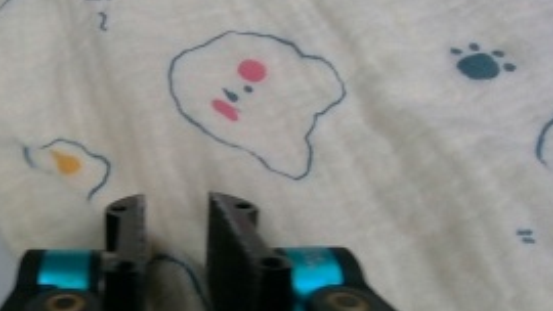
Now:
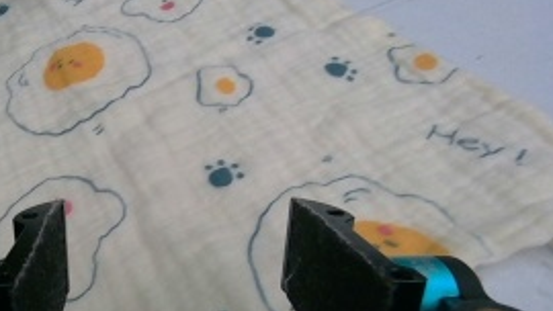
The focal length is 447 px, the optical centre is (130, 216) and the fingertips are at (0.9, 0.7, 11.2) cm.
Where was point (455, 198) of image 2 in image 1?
out of view
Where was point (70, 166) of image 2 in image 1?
[257, 22]
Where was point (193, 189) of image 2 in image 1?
[437, 77]
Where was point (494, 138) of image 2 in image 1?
out of view
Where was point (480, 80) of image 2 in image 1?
out of view
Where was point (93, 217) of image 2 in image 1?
[298, 90]
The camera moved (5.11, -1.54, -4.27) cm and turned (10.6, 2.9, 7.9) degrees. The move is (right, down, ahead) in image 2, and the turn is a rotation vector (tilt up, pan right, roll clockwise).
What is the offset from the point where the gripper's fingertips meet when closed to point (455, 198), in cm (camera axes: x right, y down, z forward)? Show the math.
Match in image 1: out of view, so can't triangulate
Depth by eye ≈ 16.2 cm
Right of the camera = (x − centre x) × depth / focal length = (455 − 130) × 16.2 / 447 = 11.8 cm
Down from the camera = (y − centre y) × depth / focal length = (198 − 216) × 16.2 / 447 = -0.7 cm
Offset = (right, down, depth) − fingertips = (11.8, -0.7, 16.2) − (0.9, 0.7, 11.2) = (10.9, -1.4, 5.0) cm
If I closed now, would that point be between the fingertips? no
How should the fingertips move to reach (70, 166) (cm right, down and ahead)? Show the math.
Match in image 1: (257, 22)
Lens distortion: small
Without the rotation = (257, 22) rotated by (-10.6, -2.9, -7.9) degrees = (206, 103)
Parallax in x = 206 − 70 = 136 px
Pixels from centre = 206 − 130 = 76 px
Depth = (focal length × move right − pixels from centre × move ahead) / parallax = (447 × 5.11 − 76 × (-4.27)) / 136 = (2284.17 − (-324.52)) / 136 = 2608.69 / 136 = 19.2 cm
Right of the camera = (x − centre x) × depth / focal length = (70 − 130) × 19.2 / 447 = -2.6 cm
Down from the camera = (y − centre y) × depth / focal length = (166 − 216) × 19.2 / 447 = -2.1 cm
Offset = (right, down, depth) − fingertips = (-2.6, -2.1, 19.2) − (0.9, 0.7, 11.2) = (-3.5, -2.8, 8.0) cm
If I closed now, would that point be between the fingertips? no
